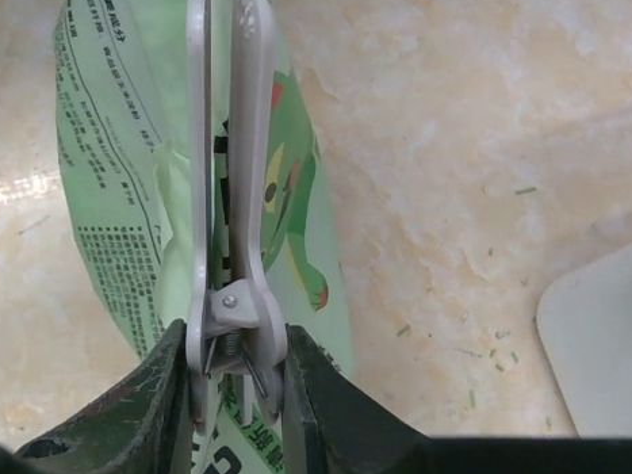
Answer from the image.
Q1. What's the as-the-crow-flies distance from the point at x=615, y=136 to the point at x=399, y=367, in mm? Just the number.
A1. 222

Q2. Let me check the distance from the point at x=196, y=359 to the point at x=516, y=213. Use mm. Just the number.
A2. 309

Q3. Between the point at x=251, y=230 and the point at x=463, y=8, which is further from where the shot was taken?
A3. point at x=463, y=8

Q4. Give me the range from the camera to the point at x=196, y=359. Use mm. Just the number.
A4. 122

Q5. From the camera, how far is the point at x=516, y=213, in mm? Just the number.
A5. 387

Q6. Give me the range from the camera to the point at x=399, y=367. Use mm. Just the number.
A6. 347

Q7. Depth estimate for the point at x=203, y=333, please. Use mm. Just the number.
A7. 125

